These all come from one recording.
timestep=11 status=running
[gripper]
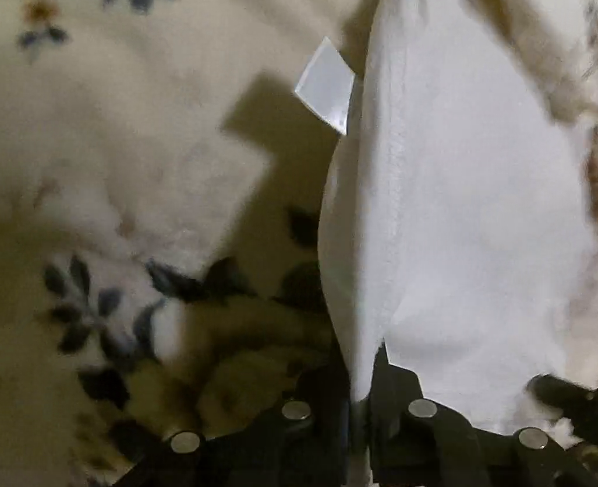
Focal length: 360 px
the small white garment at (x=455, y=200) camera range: 0.183 meters
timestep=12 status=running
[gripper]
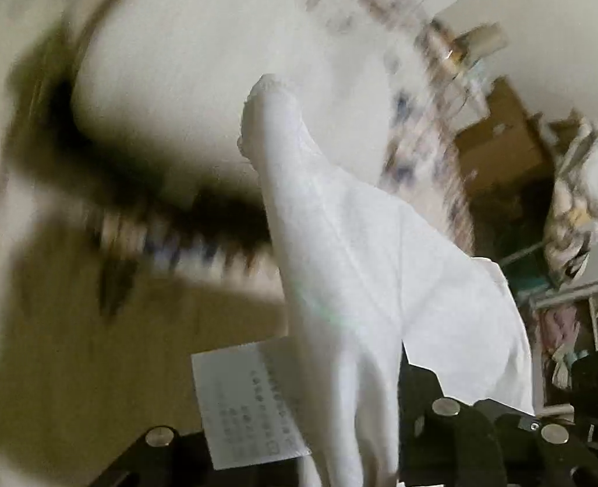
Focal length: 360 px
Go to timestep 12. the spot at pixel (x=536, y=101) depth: 1.749 meters
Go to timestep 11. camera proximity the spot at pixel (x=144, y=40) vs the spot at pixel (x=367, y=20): the spot at pixel (x=144, y=40)
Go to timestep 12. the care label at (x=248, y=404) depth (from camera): 0.075 meters
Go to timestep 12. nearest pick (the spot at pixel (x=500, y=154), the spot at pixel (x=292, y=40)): the spot at pixel (x=292, y=40)
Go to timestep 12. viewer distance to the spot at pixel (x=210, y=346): 0.326 meters
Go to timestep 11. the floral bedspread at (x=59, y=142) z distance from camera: 0.088 meters
